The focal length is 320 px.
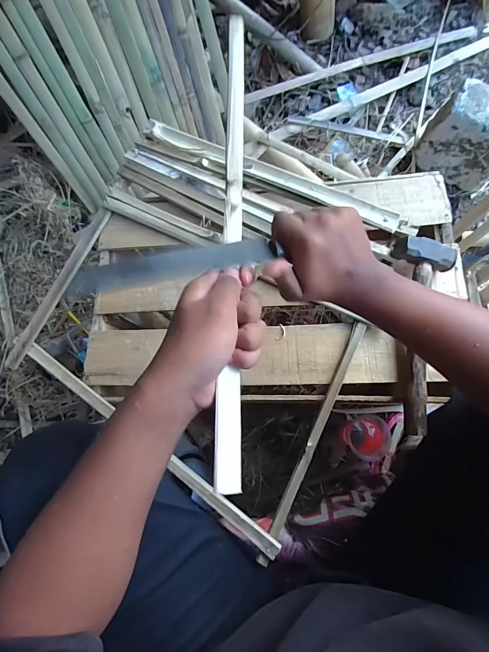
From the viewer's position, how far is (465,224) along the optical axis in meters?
0.77

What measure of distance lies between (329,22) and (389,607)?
1.31 m

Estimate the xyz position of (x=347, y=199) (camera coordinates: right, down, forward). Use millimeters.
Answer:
(162, -199, 506)

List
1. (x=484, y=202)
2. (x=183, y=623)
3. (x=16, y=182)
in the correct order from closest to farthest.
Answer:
(x=183, y=623)
(x=484, y=202)
(x=16, y=182)

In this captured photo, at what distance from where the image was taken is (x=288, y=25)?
3.170ft

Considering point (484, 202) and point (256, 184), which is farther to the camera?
point (484, 202)

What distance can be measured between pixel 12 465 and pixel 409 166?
3.205 feet

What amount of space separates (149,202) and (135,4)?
0.44 meters

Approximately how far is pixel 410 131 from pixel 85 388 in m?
1.02

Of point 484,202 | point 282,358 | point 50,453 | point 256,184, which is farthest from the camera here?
point 484,202

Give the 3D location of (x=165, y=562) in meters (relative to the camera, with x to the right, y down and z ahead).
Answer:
(-0.083, 0.248, 0.337)

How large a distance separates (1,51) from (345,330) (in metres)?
0.88

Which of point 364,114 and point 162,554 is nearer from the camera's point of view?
point 162,554

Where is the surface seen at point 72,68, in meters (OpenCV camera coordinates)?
(-0.376, -0.562, 0.702)

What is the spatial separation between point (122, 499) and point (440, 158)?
0.94m

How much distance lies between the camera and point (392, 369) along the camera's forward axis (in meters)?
0.46

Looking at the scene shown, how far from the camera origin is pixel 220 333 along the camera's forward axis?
24.3cm

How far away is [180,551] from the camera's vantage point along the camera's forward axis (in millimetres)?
349

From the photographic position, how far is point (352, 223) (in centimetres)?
30.4

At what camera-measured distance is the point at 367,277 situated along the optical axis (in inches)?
12.17

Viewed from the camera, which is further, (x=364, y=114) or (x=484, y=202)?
(x=364, y=114)

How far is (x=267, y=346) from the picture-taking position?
49.5cm

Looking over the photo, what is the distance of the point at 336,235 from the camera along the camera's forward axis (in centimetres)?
29.3
